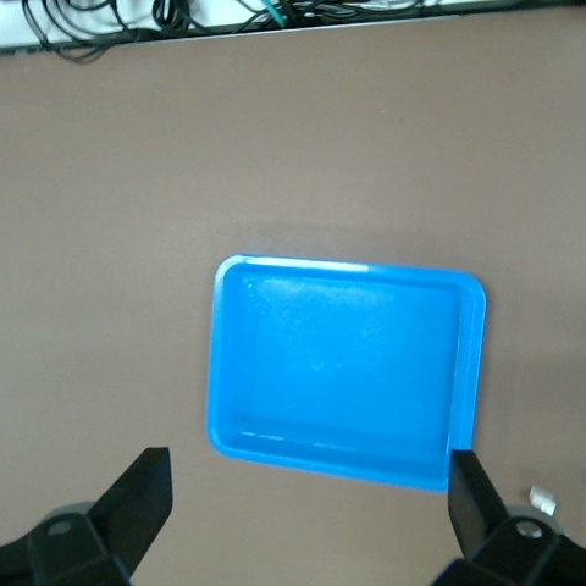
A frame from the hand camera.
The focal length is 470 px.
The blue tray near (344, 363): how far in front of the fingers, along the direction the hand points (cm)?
43.3 centimeters
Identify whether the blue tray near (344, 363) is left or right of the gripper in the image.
right
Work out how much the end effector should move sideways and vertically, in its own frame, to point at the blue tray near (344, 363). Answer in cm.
1.6 centimeters right and 5.8 centimeters down
